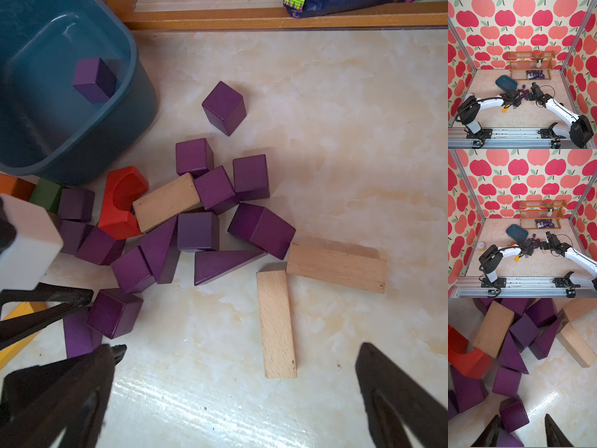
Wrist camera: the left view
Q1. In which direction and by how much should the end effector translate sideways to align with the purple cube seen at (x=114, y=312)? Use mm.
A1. Something like 100 millimetres left.

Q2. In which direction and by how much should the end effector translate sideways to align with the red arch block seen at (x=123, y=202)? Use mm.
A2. Something like 107 millimetres left.

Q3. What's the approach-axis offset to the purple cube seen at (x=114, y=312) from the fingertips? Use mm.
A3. That'd be 92 millimetres.

